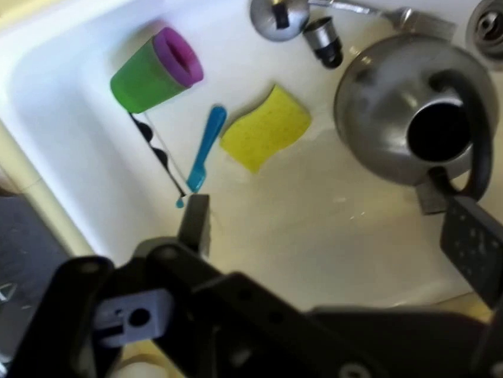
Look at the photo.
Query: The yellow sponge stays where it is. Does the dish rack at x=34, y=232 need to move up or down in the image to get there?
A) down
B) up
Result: B) up
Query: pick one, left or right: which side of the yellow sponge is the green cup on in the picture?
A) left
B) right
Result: A) left
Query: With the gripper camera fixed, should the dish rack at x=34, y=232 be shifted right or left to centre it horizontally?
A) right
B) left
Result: A) right
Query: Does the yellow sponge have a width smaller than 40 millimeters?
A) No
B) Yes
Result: A) No
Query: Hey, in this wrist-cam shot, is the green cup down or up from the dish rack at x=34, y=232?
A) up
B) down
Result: A) up
